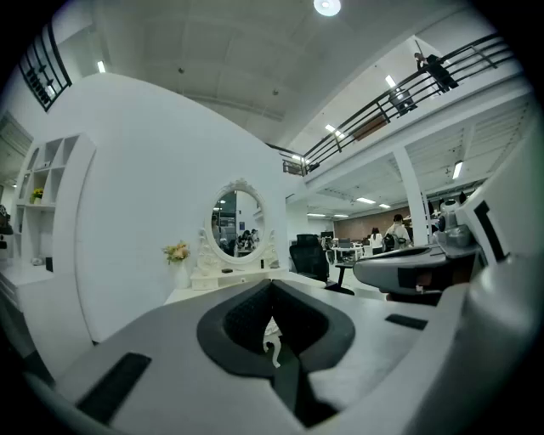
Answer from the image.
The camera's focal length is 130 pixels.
Prompt: Next: depth of pixel (266, 222) minus depth of pixel (172, 295). Use cm. Digits only.
Response: 55.2

Prompt: From the camera, how far is pixel (224, 224)? Use cm. Digits only.
Response: 100.6

Prompt: Estimate how far from the lens pixel (267, 219) is. Use cm. Digits only.
Response: 114.9

Prompt: Check whether the distance from the camera to pixel (229, 130) exceeds 50 centimeters. (yes/no)
Response: Yes.

Prompt: What's the straight distance from pixel (224, 224) over to pixel (229, 130)? Use cm. Digits only.
Response: 98.7

Prompt: Can you tell how far pixel (271, 163) is from the camera? Use cm. Digits only.
Response: 131.7

